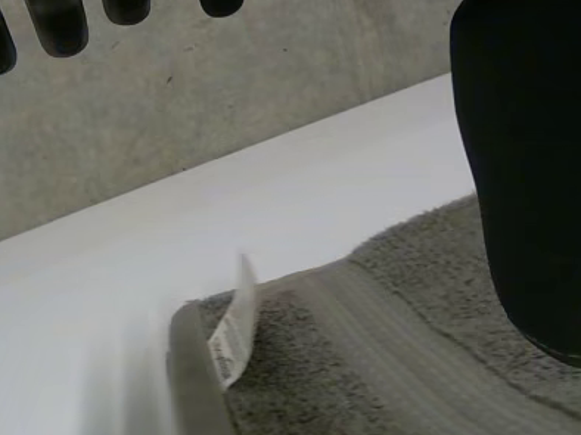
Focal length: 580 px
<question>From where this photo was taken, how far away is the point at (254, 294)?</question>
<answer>0.320 m</answer>
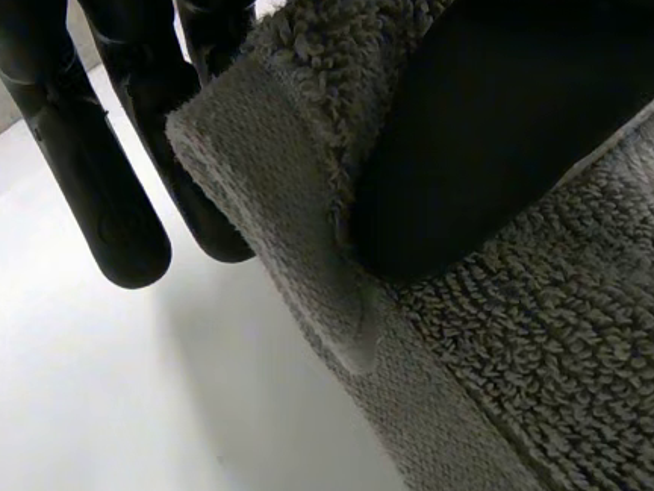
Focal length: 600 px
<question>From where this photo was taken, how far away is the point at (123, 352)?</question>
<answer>0.195 m</answer>
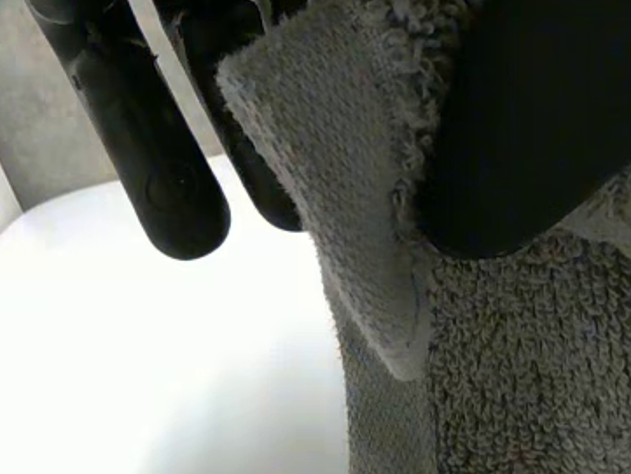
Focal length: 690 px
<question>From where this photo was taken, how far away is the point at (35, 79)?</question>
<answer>0.592 m</answer>
